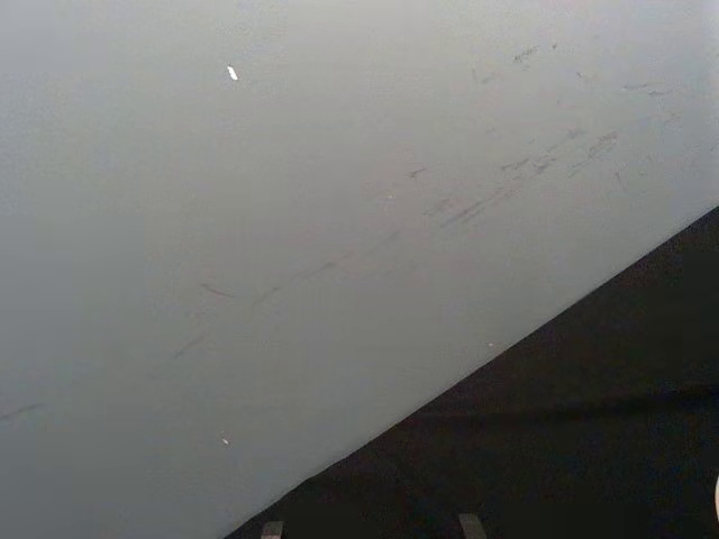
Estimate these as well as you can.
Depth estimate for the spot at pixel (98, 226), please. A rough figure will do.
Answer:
35 centimeters
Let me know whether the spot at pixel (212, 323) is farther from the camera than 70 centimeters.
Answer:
no
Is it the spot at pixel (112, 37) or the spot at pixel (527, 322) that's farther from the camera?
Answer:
the spot at pixel (527, 322)
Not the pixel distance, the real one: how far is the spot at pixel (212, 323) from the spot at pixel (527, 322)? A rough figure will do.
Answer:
35 centimeters
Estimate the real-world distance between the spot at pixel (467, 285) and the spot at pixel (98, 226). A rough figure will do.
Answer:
35 centimeters
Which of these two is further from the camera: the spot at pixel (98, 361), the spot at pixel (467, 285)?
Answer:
the spot at pixel (467, 285)
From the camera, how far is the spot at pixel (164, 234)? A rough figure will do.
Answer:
37 centimeters
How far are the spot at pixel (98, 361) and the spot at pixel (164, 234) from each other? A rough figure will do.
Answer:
12 centimeters
